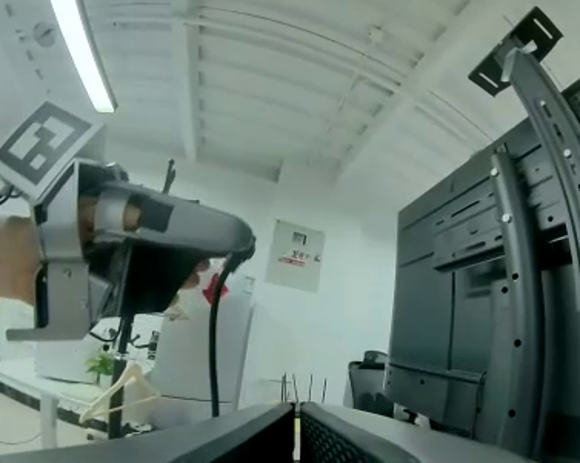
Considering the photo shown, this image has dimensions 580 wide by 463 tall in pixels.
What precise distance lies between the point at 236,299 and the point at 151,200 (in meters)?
1.367

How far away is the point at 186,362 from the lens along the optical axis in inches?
45.13

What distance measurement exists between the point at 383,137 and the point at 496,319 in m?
1.789

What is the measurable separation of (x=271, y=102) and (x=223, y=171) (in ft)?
2.809

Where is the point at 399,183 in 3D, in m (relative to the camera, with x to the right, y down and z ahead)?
(1.208, -0.570, 2.516)

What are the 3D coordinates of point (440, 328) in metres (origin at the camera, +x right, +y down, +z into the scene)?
(0.378, 0.222, 0.476)

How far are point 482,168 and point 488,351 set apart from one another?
1.475 feet

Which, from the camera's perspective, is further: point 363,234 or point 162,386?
point 363,234

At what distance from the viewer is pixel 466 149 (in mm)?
1853

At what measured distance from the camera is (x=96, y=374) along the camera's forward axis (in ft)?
2.259

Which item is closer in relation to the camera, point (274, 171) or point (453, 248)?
point (453, 248)

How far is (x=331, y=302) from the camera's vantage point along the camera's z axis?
195.4 centimetres

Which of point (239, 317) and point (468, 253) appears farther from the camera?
point (239, 317)

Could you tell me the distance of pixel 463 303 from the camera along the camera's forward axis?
1.436 ft

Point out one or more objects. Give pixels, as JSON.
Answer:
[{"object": "cable", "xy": [213, 348]}, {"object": "screen stand", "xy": [570, 211]}]

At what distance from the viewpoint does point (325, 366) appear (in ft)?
5.621

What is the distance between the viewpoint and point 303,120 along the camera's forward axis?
81.24 inches

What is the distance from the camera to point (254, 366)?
156.3 cm
